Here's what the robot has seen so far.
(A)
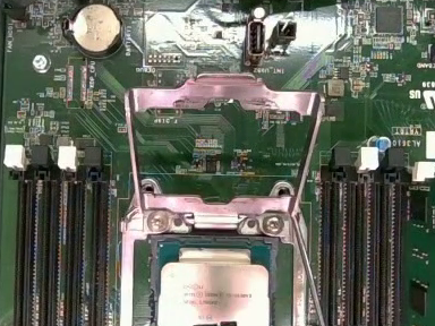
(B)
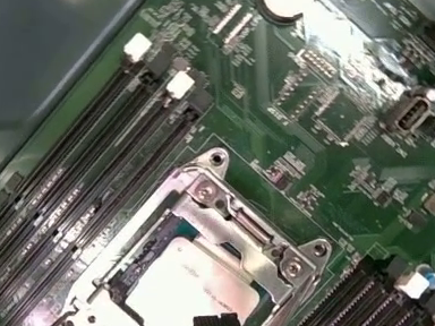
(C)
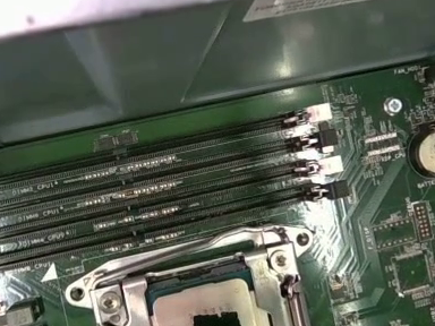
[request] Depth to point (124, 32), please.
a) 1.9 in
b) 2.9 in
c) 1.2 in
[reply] b) 2.9 in
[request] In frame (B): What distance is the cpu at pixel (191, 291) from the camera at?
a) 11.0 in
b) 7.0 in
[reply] b) 7.0 in
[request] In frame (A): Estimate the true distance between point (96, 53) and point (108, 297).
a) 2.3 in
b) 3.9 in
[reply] b) 3.9 in
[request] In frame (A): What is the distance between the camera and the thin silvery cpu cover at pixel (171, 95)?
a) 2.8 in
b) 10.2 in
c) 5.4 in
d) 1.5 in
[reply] c) 5.4 in
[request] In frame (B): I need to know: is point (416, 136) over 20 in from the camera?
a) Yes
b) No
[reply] b) No
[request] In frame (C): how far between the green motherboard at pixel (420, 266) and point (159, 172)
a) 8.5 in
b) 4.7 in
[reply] b) 4.7 in
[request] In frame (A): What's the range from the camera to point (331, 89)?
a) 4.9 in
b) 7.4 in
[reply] b) 7.4 in
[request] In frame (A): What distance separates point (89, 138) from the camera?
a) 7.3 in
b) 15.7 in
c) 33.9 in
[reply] a) 7.3 in
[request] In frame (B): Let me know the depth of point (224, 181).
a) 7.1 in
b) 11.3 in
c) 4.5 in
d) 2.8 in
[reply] a) 7.1 in
